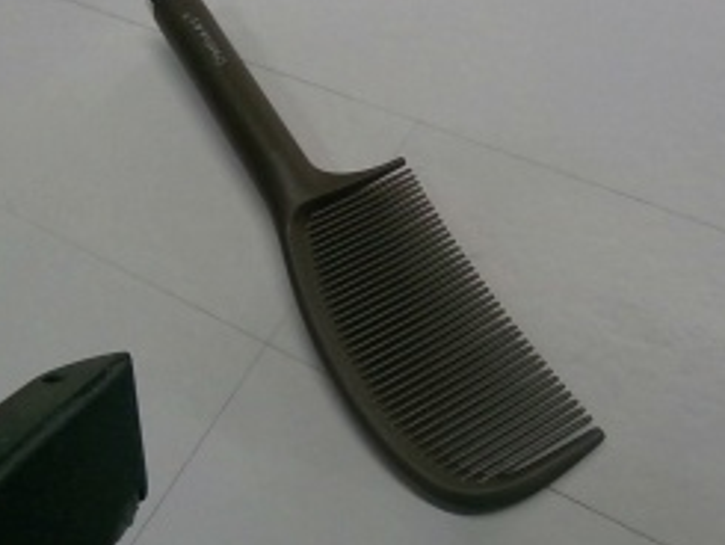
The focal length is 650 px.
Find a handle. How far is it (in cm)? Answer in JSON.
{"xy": [285, 173], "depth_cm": 20.2}
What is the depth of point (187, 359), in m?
0.191
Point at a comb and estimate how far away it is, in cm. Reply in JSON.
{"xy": [477, 422], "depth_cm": 17.0}
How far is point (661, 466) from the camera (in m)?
0.164
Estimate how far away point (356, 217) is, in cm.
19.7
